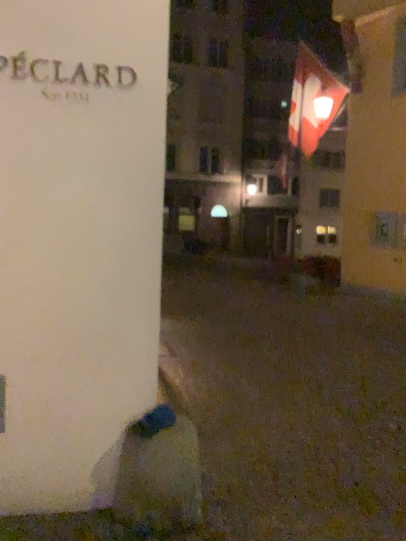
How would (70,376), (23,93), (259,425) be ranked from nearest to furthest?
(23,93) < (70,376) < (259,425)

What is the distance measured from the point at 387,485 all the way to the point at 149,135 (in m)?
2.51

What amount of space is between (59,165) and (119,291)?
71 centimetres

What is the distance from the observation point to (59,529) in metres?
2.99

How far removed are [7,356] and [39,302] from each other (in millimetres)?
319

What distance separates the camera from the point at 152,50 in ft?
9.57

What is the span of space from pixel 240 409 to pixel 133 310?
6.21 ft

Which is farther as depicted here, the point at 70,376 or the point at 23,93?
the point at 70,376

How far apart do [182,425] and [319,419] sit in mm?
1764

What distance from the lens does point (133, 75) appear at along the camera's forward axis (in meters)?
2.91

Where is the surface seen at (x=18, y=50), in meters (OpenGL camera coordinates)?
(-0.90, 1.08, -2.82)

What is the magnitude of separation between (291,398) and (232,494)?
5.27 ft

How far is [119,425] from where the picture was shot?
3133 millimetres

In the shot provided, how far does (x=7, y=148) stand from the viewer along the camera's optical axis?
2.87 m

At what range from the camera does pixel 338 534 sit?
3.04m

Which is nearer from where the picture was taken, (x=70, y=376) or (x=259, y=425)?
(x=70, y=376)

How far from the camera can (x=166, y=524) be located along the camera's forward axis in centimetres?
300

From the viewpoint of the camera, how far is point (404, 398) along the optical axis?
195 inches

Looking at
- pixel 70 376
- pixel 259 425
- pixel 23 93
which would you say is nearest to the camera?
pixel 23 93

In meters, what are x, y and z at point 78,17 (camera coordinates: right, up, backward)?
(-0.62, 1.25, -2.85)

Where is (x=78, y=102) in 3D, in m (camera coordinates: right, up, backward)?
(-0.62, 0.84, -2.90)

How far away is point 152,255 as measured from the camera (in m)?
3.05
